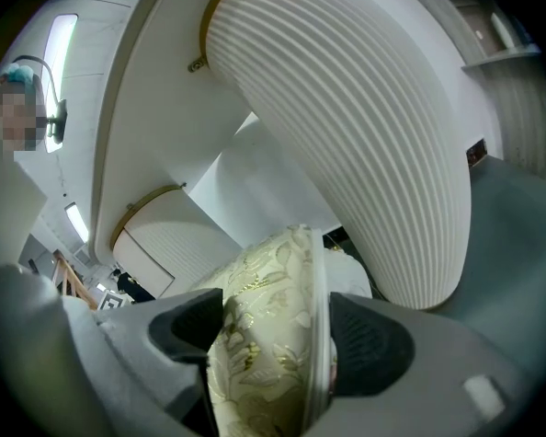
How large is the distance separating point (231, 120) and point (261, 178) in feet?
0.903

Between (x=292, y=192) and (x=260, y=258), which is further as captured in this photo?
(x=292, y=192)

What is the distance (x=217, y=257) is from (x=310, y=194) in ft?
1.490

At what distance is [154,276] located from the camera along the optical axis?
0.326 meters

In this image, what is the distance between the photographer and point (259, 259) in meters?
0.102

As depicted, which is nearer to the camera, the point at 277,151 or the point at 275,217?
the point at 277,151

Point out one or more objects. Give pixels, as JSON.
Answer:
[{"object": "cushion", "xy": [265, 356]}]

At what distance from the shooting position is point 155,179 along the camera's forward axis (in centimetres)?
34.6

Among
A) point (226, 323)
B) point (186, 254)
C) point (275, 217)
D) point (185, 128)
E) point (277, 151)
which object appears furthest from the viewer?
point (275, 217)

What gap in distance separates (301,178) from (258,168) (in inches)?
7.73

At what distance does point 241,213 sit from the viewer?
0.753m

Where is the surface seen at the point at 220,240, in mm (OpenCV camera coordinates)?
(-201, 83, 506)

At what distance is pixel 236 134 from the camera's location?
544mm

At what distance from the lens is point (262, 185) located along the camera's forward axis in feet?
2.107

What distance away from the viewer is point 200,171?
1.929ft

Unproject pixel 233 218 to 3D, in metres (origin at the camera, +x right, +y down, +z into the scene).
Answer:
(-0.214, -0.001, 0.746)

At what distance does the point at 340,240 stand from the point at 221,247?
528 millimetres

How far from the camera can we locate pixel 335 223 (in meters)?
0.633
